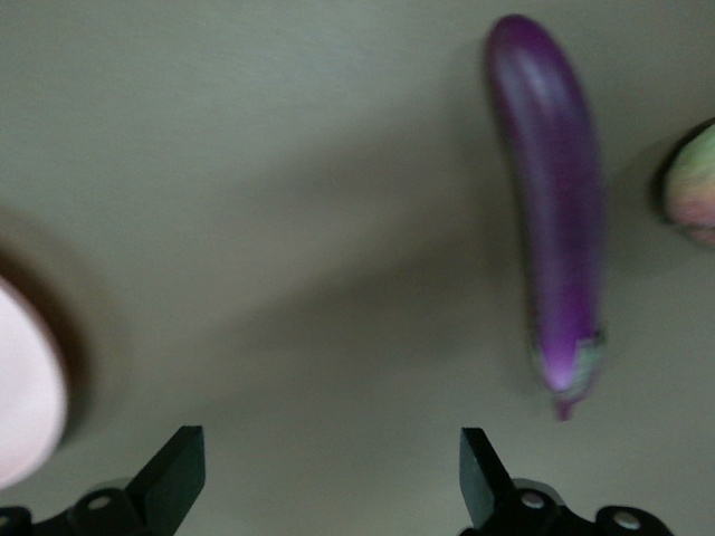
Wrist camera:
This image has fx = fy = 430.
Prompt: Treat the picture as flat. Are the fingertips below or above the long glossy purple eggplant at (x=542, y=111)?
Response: below

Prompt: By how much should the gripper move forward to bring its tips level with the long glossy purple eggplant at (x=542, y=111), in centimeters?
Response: 6.3

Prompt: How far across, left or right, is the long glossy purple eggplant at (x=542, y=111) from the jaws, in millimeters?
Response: 101 to the right

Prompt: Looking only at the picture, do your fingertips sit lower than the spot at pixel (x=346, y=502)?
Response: no

